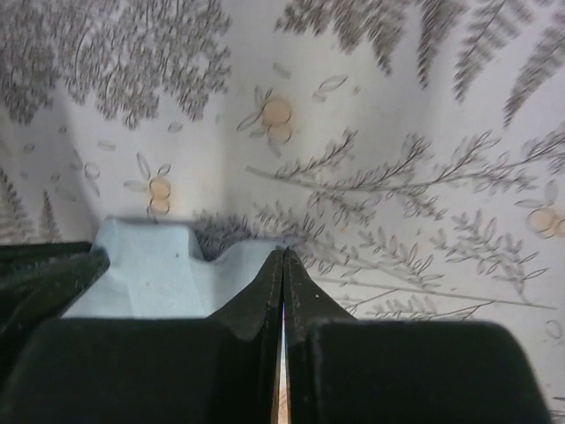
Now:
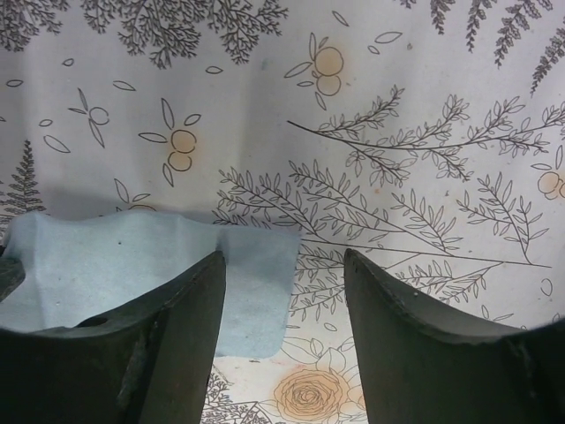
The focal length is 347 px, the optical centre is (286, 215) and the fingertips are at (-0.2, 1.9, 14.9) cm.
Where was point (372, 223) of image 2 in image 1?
[343, 260]
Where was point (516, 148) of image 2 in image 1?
[494, 185]
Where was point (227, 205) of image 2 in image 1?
[204, 242]
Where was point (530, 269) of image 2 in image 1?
[529, 310]
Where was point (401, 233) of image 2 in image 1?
[374, 269]
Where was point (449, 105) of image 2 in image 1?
[409, 144]
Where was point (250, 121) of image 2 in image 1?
[212, 169]
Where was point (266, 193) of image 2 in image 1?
[236, 232]
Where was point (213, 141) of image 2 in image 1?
[184, 188]
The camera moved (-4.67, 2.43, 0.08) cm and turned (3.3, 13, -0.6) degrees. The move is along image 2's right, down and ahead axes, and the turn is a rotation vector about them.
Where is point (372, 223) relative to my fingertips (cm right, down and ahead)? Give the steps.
In image 1: (343, 260)
Lens distortion: small
With the camera's turn undone = (343, 260) rotated by (-3.3, -13, 0.6) degrees = (263, 280)
Shift in x = 263 - 372 = -109 px
Pixels from centre = 263 - 286 = -23 px
Depth = (focal length * move right - pixels from centre * move ahead) / shift = (347 * (-4.67) - (-23) * 0.08) / (-109) = (-1620.49 - (-1.84)) / (-109) = -1618.65 / (-109) = 14.9 cm
Right of the camera = (x - centre x) * depth / focal length = (372 - 286) * 14.9 / 347 = 3.7 cm
Down from the camera = (y - centre y) * depth / focal length = (223 - 215) * 14.9 / 347 = 0.3 cm
Offset = (right, down, depth) - fingertips = (3.7, 0.3, 14.9) - (-0.2, 1.9, 14.9) = (3.9, -1.6, 0.0) cm
Between the fingers? maybe
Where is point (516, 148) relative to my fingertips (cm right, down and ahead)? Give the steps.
In image 1: (494, 185)
Lens distortion: small
With the camera's turn undone = (494, 185) rotated by (-3.3, -13, 0.6) degrees = (398, 209)
Shift in x = 398 - 516 = -118 px
Pixels from centre = 398 - 286 = 112 px
Depth = (focal length * move right - pixels from centre * move ahead) / shift = (347 * (-4.67) - 112 * 0.08) / (-118) = (-1620.49 - 8.96) / (-118) = -1629.45 / (-118) = 13.8 cm
Right of the camera ~ 9.3 cm
Down from the camera ~ -2.7 cm
Offset = (right, down, depth) - fingertips = (9.3, -2.7, 13.8) - (-0.2, 1.9, 14.9) = (9.5, -4.6, -1.1) cm
Between the fingers? no
